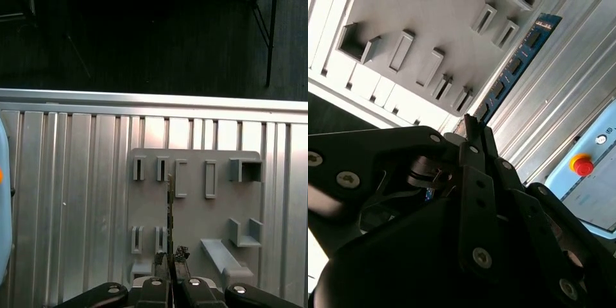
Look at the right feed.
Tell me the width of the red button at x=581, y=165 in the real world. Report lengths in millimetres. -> 33
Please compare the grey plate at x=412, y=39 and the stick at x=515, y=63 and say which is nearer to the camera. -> stick
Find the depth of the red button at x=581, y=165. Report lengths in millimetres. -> 402
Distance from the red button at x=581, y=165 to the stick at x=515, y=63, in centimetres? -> 30.1
